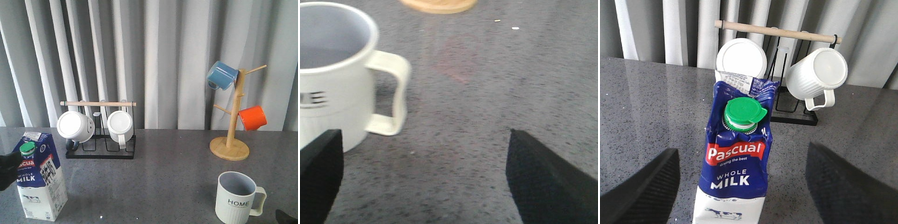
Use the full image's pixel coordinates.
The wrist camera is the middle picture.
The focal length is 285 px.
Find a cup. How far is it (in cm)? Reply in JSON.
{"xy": [316, 73], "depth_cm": 16.5}
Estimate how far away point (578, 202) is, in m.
0.061
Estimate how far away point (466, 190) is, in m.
0.223
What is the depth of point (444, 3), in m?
0.412
